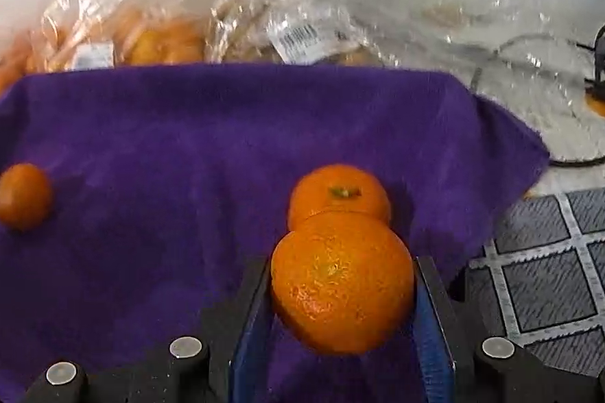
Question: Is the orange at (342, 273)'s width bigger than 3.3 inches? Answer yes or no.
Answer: no

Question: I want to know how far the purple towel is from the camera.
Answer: roughly 9 inches

